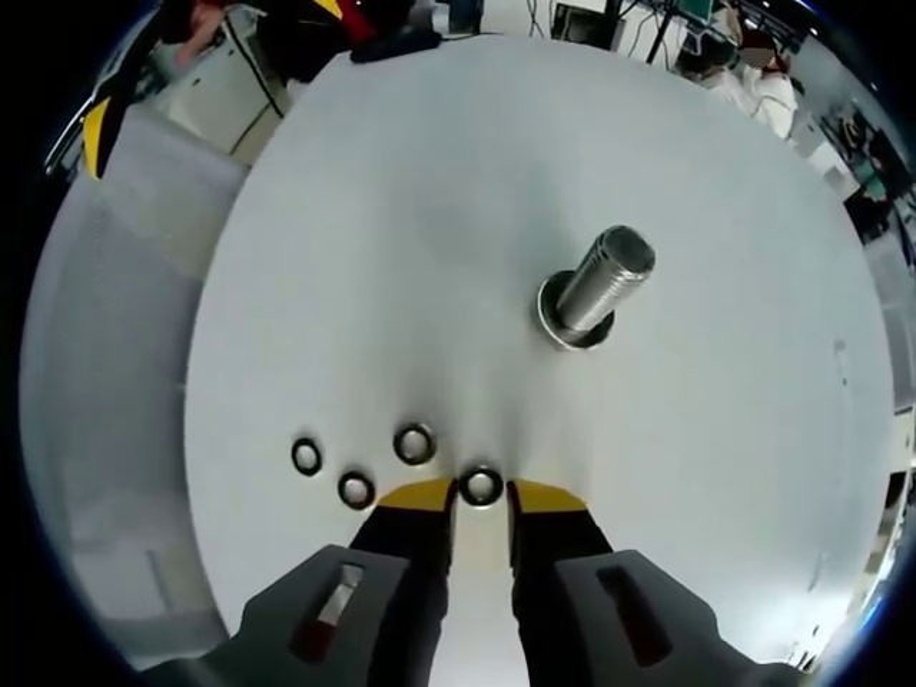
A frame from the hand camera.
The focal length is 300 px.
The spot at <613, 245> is 6.6 centimeters above the table.
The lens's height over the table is 13.3 centimeters.
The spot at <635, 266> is 6.6 centimeters above the table.
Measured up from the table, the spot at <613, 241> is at 6.6 centimeters.
